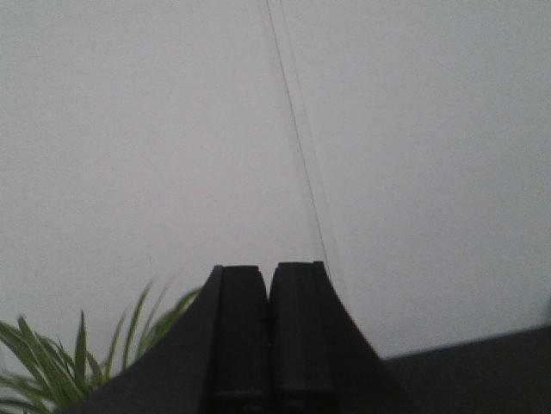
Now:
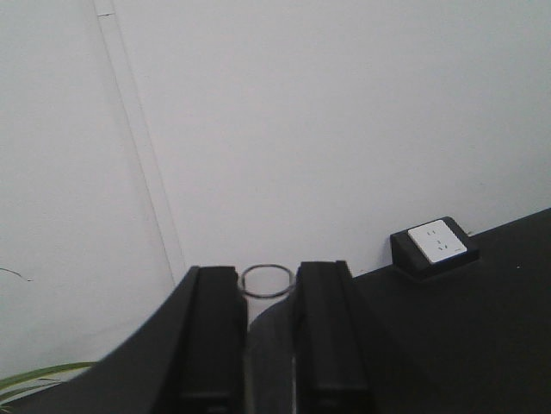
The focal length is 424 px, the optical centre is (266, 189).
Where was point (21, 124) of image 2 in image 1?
[243, 230]
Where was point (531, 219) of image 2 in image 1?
out of view
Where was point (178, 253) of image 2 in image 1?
hidden
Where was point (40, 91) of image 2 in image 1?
[257, 208]
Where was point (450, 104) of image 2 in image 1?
out of view
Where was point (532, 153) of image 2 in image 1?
out of view
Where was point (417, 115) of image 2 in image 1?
out of view
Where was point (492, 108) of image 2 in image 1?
out of view
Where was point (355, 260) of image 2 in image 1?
hidden
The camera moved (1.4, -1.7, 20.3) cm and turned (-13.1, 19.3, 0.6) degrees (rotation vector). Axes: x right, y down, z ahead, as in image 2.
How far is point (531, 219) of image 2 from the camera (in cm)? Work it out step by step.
Match in image 1: out of view, so can't triangulate
Estimated depth ≈ 98.5 cm
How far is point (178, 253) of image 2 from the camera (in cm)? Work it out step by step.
Match in image 1: hidden, so can't triangulate
Estimated depth ≈ 74.0 cm
